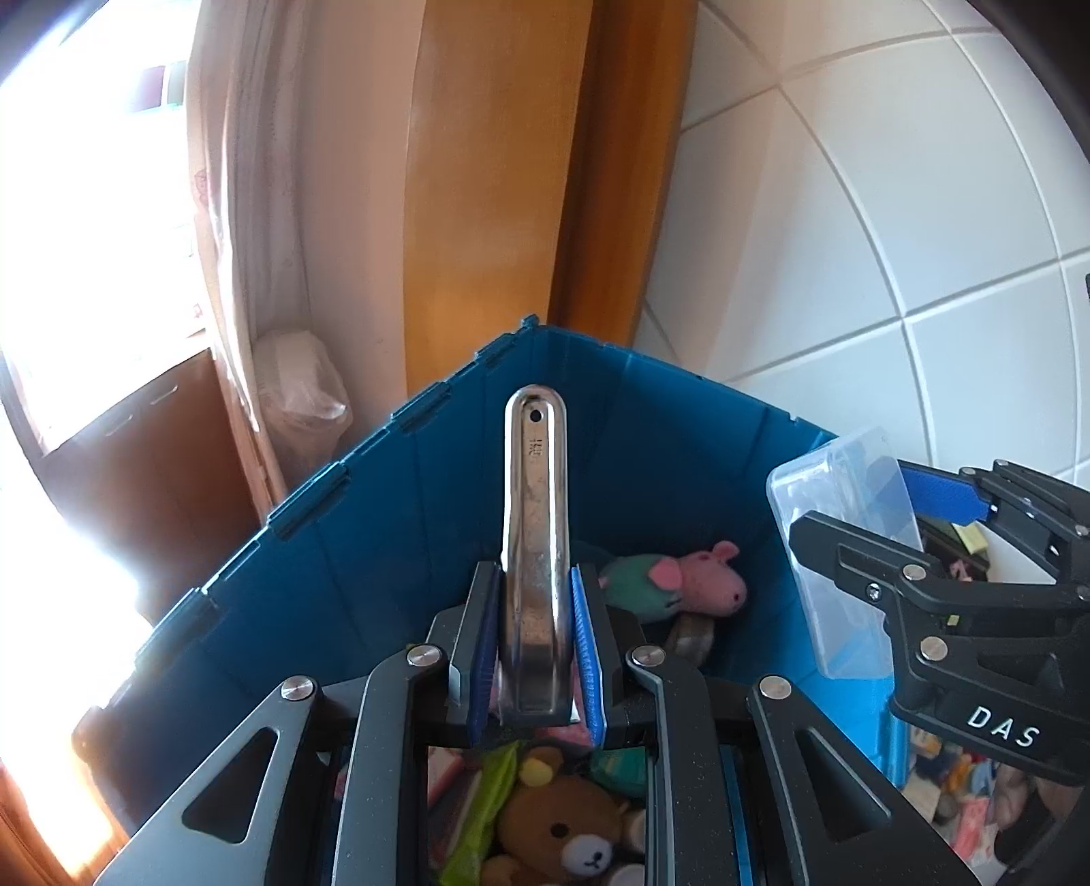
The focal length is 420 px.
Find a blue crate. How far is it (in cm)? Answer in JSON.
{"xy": [346, 576], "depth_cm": 26.2}
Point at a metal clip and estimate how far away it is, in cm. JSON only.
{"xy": [535, 635], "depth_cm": 10.8}
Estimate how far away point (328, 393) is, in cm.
100.4
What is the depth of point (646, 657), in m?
0.078
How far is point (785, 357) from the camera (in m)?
0.603
